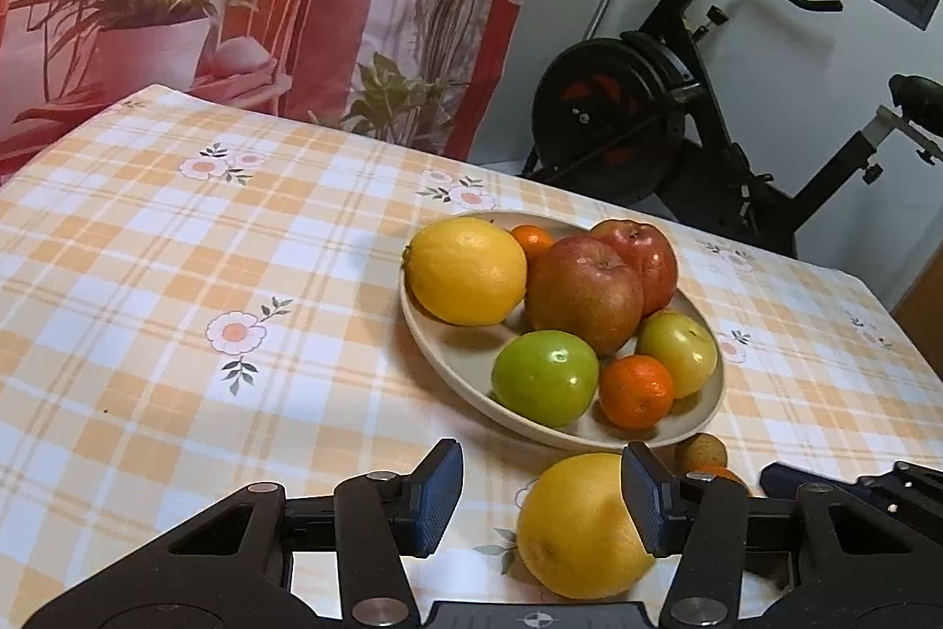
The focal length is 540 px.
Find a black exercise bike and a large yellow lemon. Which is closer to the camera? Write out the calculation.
Black exercise bike: pixel (612, 103), depth ~ 132.7 cm
Large yellow lemon: pixel (463, 267), depth ~ 26.4 cm
Depths: 26.4 < 132.7
Closer to the camera: large yellow lemon
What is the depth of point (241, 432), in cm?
20.1
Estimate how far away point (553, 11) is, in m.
1.402
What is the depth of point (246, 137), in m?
0.383
